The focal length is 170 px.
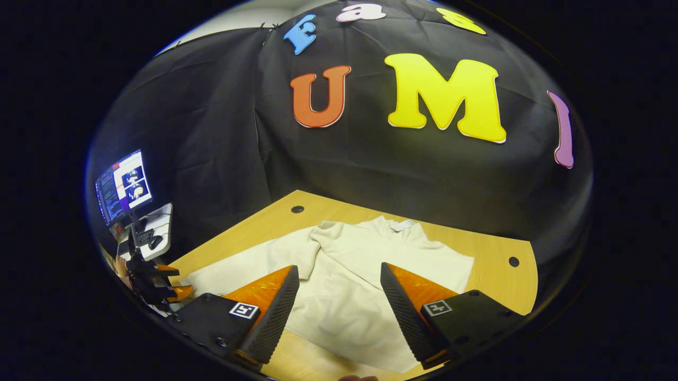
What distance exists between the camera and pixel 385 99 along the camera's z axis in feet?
1.45

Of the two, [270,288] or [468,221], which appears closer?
[270,288]

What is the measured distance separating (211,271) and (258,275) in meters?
0.16

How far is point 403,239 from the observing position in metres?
0.46

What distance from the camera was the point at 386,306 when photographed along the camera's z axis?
0.25 meters

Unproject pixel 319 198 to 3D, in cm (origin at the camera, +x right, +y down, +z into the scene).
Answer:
(-9.2, 1.9, 77.2)

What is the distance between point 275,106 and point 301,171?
1.358 ft

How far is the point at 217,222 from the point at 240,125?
733mm

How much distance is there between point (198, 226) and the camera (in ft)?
2.78

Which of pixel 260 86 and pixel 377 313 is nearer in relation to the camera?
pixel 377 313

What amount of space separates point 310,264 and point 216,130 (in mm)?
938

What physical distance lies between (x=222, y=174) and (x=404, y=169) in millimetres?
963

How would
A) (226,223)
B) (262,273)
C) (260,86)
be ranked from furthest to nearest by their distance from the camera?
(226,223), (260,86), (262,273)

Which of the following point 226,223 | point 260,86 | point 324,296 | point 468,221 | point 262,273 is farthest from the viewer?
point 226,223

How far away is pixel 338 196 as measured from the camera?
0.73m

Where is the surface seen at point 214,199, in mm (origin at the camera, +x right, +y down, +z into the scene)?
(-798, 34, 871)

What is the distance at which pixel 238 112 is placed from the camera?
72.6 centimetres

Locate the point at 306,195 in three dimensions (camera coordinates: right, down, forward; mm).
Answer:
(-159, 3, 807)

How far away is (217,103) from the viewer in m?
0.63

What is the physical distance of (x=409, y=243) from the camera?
0.45m

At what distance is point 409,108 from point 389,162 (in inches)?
8.32

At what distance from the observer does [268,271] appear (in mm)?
344

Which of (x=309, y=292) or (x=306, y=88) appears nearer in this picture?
(x=309, y=292)
